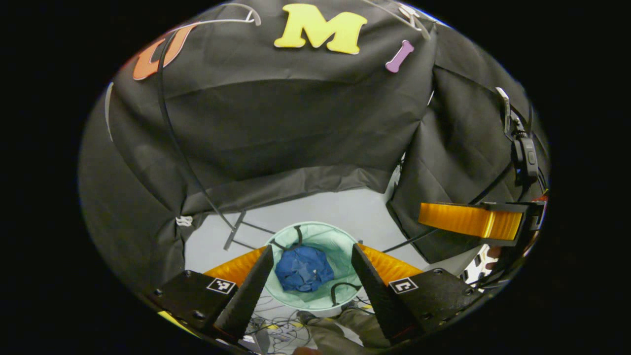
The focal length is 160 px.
viewer distance to the spot at (387, 196) (centimetres): 108.7
the spot at (285, 135) camera distance (centimetres): 64.9
distance from the spot at (285, 135) to the spot at (271, 189) (centimetres): 40.7
distance camera to the spot at (271, 189) (centimetres): 91.1
the spot at (414, 127) z distance from camera (centimetres): 72.8
camera-to-spot at (389, 218) distance (centimetres): 97.9
lens-to-spot at (228, 287) distance (centimetres): 6.2
the spot at (195, 130) distance to camera (centimetres): 44.9
